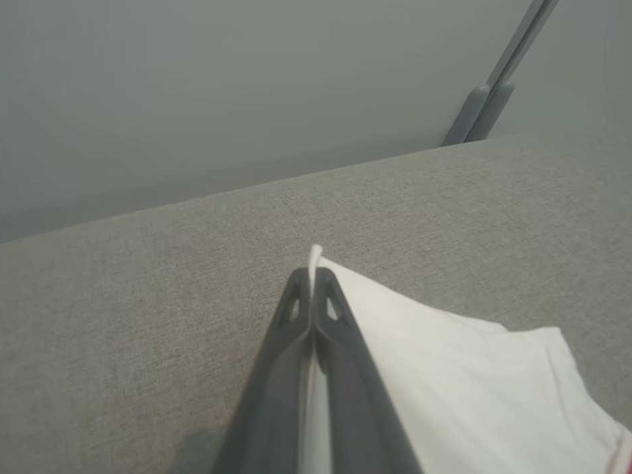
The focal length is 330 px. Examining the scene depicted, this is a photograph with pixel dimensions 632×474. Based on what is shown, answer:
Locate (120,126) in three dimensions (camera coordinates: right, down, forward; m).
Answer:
(-0.256, -0.145, 0.431)

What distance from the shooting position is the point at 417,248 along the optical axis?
0.573 ft

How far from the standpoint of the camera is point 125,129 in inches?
17.26

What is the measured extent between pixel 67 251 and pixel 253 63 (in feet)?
1.220

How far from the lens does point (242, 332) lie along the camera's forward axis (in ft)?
0.431

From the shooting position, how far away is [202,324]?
13.1 centimetres

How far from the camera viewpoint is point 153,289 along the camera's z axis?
0.138m

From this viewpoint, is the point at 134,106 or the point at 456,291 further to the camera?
the point at 134,106

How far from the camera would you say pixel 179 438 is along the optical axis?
0.105m

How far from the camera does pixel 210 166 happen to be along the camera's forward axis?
1.744 feet

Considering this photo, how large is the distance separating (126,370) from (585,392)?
0.193 metres

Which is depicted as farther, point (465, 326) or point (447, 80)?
point (447, 80)

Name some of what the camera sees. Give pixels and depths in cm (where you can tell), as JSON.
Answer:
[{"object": "metal frame leg", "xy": [486, 111]}, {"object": "white sleeve", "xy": [459, 373], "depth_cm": 13.7}]

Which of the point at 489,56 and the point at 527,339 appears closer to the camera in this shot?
the point at 527,339

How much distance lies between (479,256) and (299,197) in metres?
0.105

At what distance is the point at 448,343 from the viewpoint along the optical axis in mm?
144

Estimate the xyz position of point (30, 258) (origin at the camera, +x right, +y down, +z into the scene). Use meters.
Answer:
(-0.125, 0.009, 0.140)

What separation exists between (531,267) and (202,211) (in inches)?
7.16
